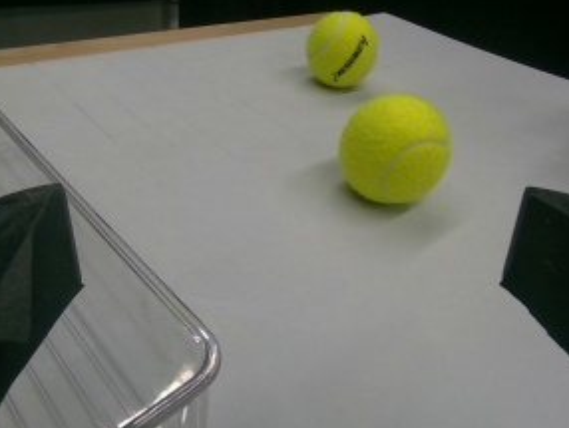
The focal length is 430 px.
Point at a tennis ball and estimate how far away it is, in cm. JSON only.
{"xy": [394, 150], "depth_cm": 23.9}
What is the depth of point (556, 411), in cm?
17.3
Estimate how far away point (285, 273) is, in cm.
21.7
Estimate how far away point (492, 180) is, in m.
0.314
